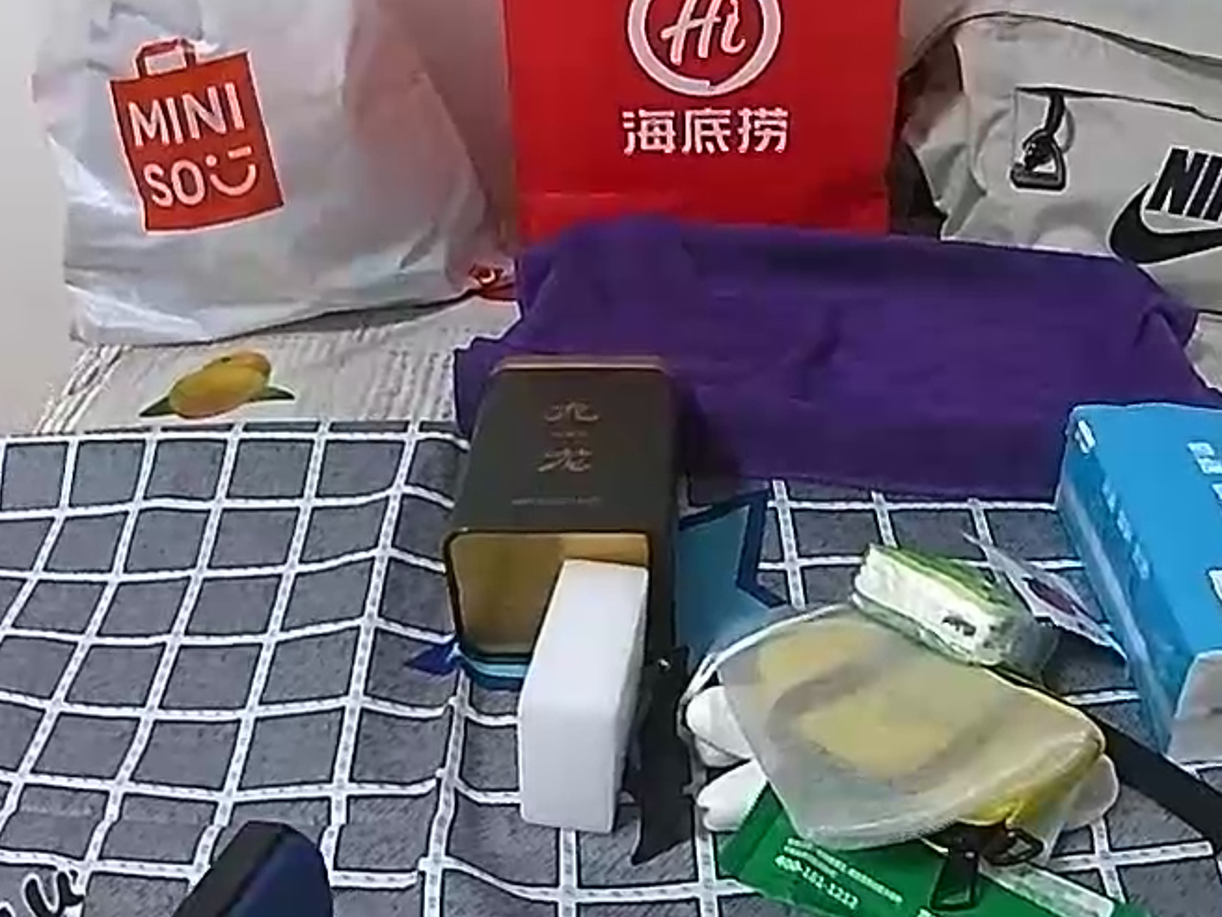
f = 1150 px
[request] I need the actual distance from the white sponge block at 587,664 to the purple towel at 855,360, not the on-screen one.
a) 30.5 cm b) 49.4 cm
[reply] a
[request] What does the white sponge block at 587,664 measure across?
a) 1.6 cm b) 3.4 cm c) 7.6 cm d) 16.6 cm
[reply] b
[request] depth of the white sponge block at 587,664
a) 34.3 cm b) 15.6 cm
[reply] a
